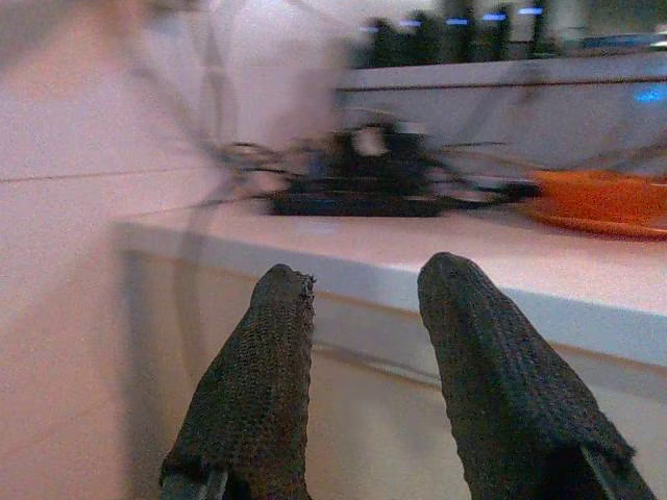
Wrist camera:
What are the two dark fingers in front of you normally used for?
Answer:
Gripping and holding objects
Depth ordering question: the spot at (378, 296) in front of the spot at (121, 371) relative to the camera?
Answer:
yes
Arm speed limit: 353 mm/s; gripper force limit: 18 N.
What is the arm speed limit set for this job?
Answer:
353 mm/s
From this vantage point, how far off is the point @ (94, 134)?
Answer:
It's roughly 45.5 cm from the lens.
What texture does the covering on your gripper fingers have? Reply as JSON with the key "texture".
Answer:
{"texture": "woven fabric"}
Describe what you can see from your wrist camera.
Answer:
Two dark, fabric-textured gripper fingers point forward from the bottom of the view. Beyond them is a blurred pale work surface with a dark object, some cables and a bright orange item on it. Pale walls stand to the left and behind, and a shelf at the back holds dark objects with blue lights.
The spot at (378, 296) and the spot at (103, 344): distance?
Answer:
Estimated: 35.8 cm.
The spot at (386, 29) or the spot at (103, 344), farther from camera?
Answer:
The spot at (386, 29), by depth.
